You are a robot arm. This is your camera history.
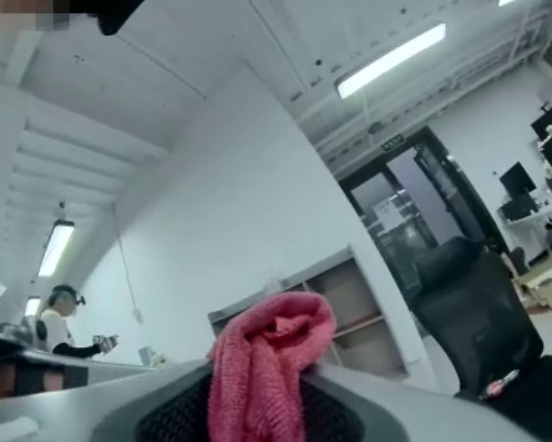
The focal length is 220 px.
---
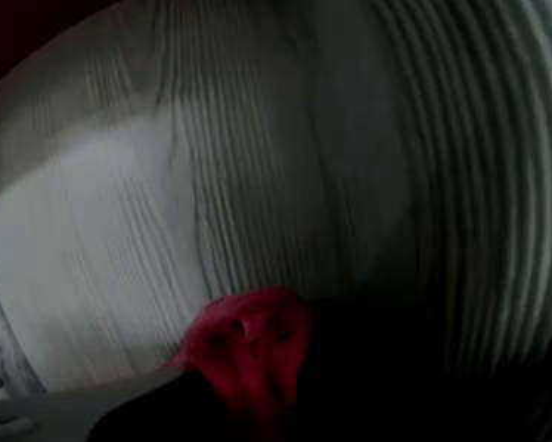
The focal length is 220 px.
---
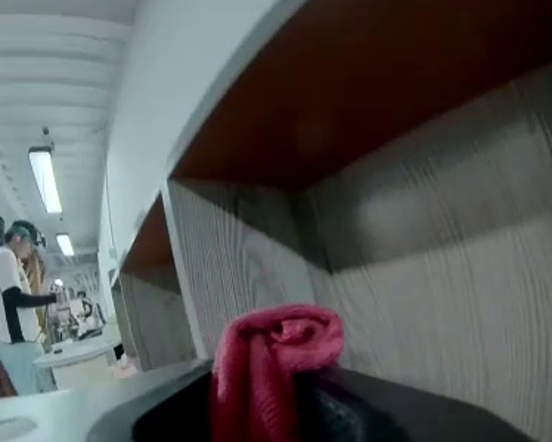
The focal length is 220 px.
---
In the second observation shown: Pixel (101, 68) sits 3.4 inches from the camera.
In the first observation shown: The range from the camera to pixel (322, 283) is 42.4 inches.
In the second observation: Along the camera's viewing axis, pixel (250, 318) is 3.8 inches out.
